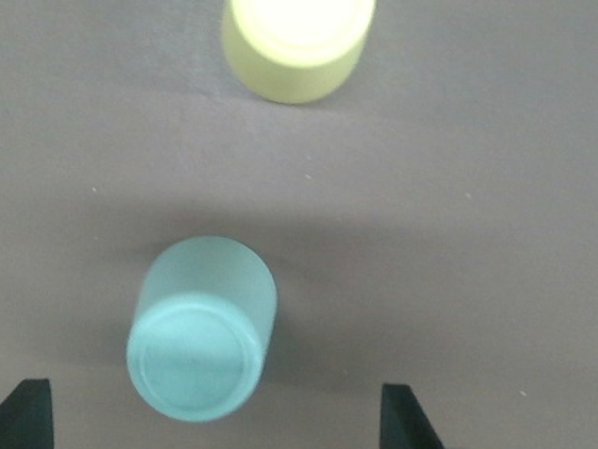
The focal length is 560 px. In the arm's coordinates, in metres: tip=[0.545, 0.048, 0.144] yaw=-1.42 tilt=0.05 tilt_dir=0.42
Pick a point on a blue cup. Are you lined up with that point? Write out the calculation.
Blue cup: pixel (207, 296)
Spot straight below the gripper: (232, 329)
Error right in the image ~ -0.010 m
Error up in the image ~ 0.012 m
Image right, in the arm's axes = (cos(yaw), sin(yaw)) = (cos(-1.42), sin(-1.42)) = (0.150, -0.989)
Image up, in the arm's axes = (-sin(yaw), cos(yaw)) = (0.989, 0.150)
Move = error right * image right + error up * image up = -0.010 * (0.150, -0.989) + 0.012 * (0.989, 0.150) = (0.010, 0.012) m
Goal = tip + move = (0.545, 0.048) + (0.010, 0.012) = (0.555, 0.060) m
Length of the move = sqrt(0.010**2 + 0.012**2) = 0.016 m
Lined up (within 0.02 m)? 0.016 < 0.02, so yes
